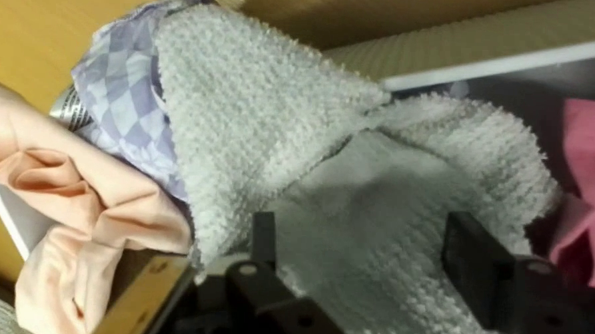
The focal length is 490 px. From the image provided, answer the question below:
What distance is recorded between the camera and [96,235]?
0.24 meters

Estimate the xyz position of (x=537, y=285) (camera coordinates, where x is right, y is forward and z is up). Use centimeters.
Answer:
(5.7, 11.8, -2.8)

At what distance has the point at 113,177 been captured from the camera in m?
0.24

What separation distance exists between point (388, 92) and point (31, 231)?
22.6 centimetres

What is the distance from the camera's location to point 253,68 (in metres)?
0.18

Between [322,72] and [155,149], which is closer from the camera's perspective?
[322,72]

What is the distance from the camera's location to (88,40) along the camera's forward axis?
407mm

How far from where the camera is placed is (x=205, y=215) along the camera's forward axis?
18.4 cm

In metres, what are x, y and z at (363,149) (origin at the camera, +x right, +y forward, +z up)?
(0.025, 0.190, 0.007)

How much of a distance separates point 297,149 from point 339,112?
2.1 cm

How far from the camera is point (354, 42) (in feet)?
1.15

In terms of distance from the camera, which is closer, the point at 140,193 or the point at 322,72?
the point at 322,72

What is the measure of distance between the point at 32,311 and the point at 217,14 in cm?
20.9

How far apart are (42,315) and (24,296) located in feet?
0.06

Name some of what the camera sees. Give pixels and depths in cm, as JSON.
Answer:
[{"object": "white towel", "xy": [260, 110], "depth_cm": 18.0}, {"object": "purple shirt", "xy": [126, 103], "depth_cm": 21.0}]

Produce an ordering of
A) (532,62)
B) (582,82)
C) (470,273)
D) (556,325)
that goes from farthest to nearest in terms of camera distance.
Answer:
(582,82) → (532,62) → (470,273) → (556,325)

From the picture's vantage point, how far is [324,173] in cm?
19.0

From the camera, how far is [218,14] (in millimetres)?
178
